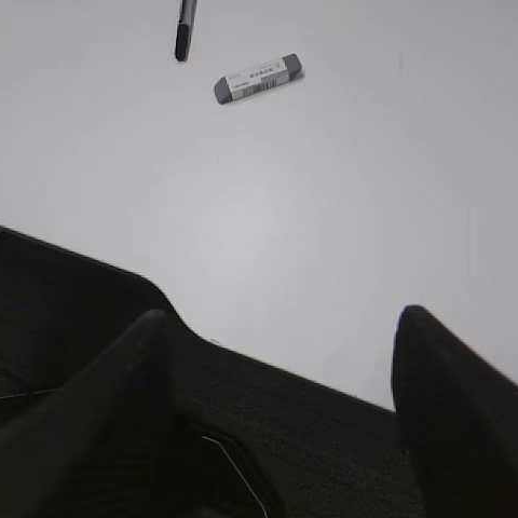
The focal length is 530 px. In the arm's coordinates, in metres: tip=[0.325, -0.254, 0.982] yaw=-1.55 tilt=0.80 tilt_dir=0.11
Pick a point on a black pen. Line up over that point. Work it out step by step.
Black pen: at (186, 27)
Spot straight below the gripper: (322, 434)
Error right in the picture ≈ -0.085 m
Error up in the picture ≈ 0.272 m
Picture right, in the arm's axes = (cos(yaw), sin(yaw)) = (cos(-1.55), sin(-1.55)) = (0.021, -1.000)
Picture up, in the arm's axes = (-sin(yaw), cos(yaw)) = (1.000, 0.021)
Move = error right × picture right + error up × picture up = -0.085 × (0.021, -1.000) + 0.272 × (1.000, 0.021) = (0.270, 0.091) m
New position = tip + move = (0.325, -0.254) + (0.270, 0.091) = (0.595, -0.163) m
Distance to move = √(0.270² + 0.091²) = 0.285 m
Lined up to begin with (within 0.02 m)? 0.285 ≥ 0.02, so no
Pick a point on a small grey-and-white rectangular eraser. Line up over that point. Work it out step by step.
Small grey-and-white rectangular eraser: at (239, 85)
Spot straight below the gripper: (322, 434)
Error right in the picture ≈ -0.044 m
Error up in the picture ≈ 0.217 m
Picture right, in the arm's axes = (cos(yaw), sin(yaw)) = (cos(-1.55), sin(-1.55)) = (0.021, -1.000)
Picture up, in the arm's axes = (-sin(yaw), cos(yaw)) = (1.000, 0.021)
Move = error right × picture right + error up × picture up = -0.044 × (0.021, -1.000) + 0.217 × (1.000, 0.021) = (0.216, 0.049) m
New position = tip + move = (0.325, -0.254) + (0.216, 0.049) = (0.541, -0.205) m
Distance to move = √(0.216² + 0.049²) = 0.221 m
Lined up to begin with (within 0.02 m)? 0.221 ≥ 0.02, so no
